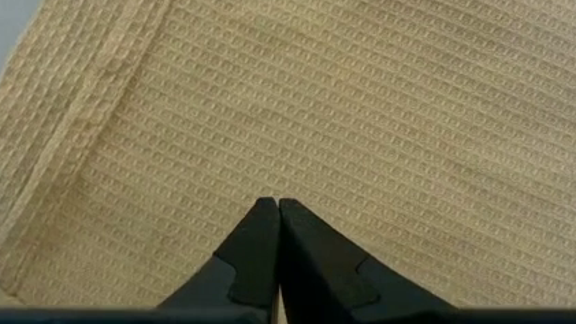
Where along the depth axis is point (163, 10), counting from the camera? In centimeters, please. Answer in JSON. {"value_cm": 14.1}
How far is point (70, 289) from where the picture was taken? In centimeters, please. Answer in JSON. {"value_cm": 13.9}
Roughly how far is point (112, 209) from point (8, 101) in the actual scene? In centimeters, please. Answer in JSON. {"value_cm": 5.0}
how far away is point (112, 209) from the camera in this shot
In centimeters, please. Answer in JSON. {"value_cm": 14.1}
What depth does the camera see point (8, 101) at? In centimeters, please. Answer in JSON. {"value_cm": 13.6}
